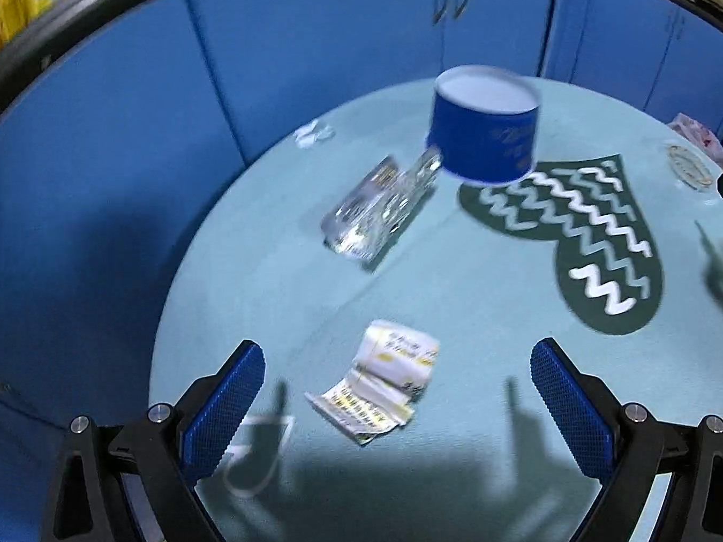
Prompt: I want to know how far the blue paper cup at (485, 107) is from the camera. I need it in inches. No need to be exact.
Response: 7 inches

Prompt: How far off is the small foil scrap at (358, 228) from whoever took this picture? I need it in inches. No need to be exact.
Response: 6 inches

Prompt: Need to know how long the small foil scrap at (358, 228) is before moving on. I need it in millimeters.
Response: 81 millimeters

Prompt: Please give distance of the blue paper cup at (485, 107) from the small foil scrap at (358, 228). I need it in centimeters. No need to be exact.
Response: 10 centimeters

